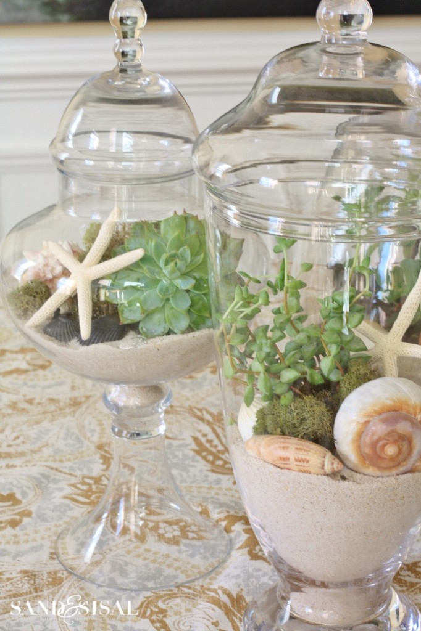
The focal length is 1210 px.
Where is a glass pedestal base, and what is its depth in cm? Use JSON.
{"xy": [141, 509], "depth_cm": 87.6}
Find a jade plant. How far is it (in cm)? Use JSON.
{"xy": [297, 348], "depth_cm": 63.4}
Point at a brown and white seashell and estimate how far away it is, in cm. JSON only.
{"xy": [294, 454], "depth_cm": 64.8}
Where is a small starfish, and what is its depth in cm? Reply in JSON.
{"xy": [84, 276], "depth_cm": 75.9}
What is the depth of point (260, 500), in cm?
69.0
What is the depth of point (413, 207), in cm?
61.0
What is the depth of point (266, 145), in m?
0.645
